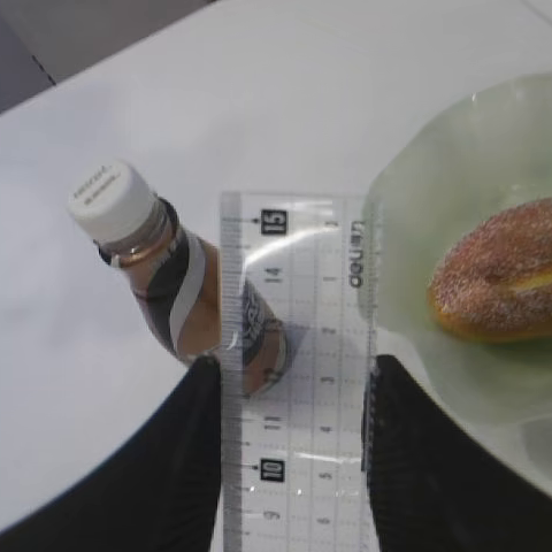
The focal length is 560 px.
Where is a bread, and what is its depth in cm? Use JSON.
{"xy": [546, 267], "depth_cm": 26.3}
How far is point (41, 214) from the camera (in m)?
0.51
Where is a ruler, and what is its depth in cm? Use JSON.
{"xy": [293, 447], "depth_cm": 11.2}
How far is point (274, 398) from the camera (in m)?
0.11
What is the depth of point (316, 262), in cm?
10.4
